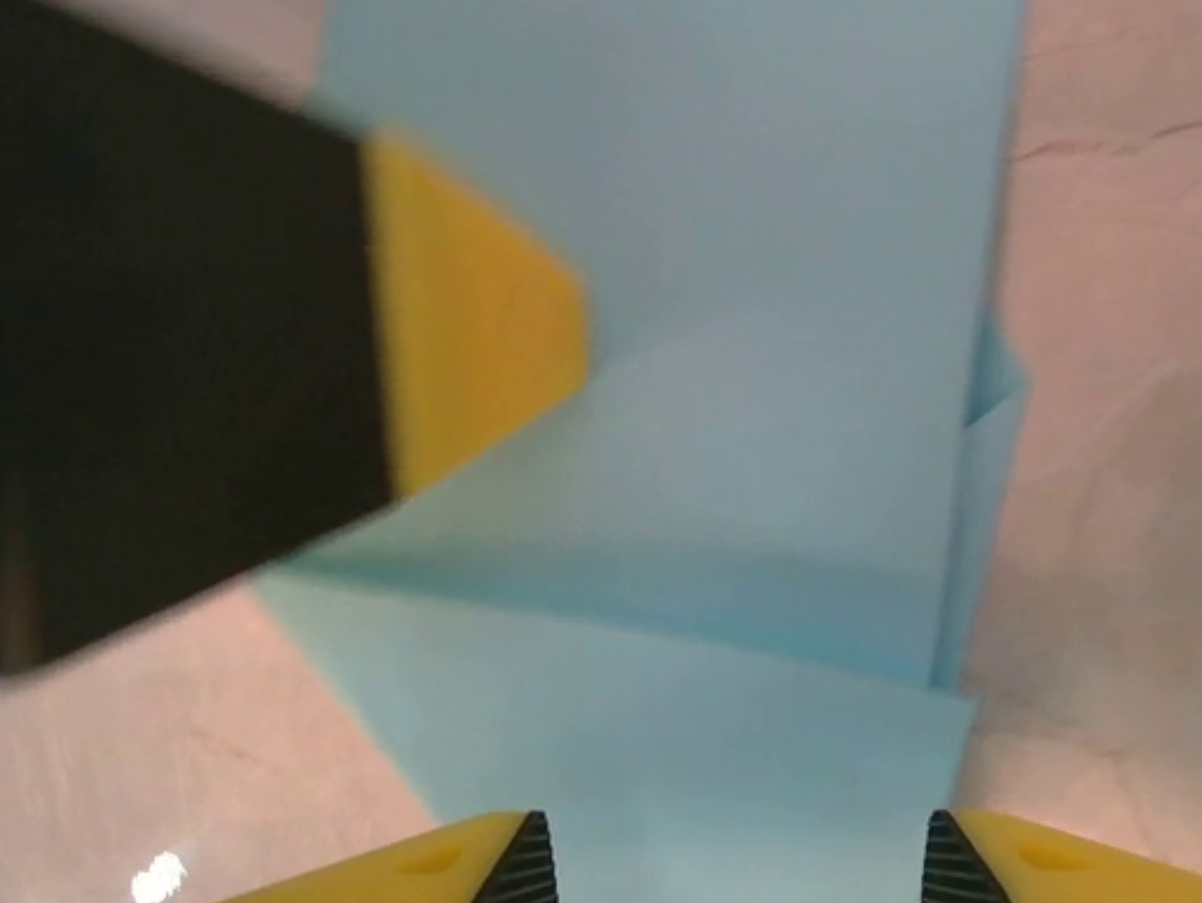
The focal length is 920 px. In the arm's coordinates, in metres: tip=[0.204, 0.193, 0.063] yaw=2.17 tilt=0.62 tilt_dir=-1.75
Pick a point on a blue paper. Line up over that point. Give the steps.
Blue paper: pixel (737, 798)
Where the gripper would land: (900, 725)
Error right in the picture ≈ -0.027 m
Error up in the picture ≈ -0.015 m
Picture right, in the arm's axes = (cos(yaw), sin(yaw)) = (cos(2.17), sin(2.17)) = (-0.564, 0.826)
Picture up, in the arm's axes = (-sin(yaw), cos(yaw)) = (-0.826, -0.564)
Move = error right × picture right + error up × picture up = -0.027 × (-0.564, 0.826) + (-0.015) × (-0.826, -0.564) = (0.028, -0.014) m
New position = tip + move = (0.204, 0.193) + (0.028, -0.014) = (0.232, 0.179) m
Length of the move = √(0.028² + (-0.014)²) = 0.031 m
Lined up before moving (within 0.02 m)? 0.031 ≥ 0.02, so no
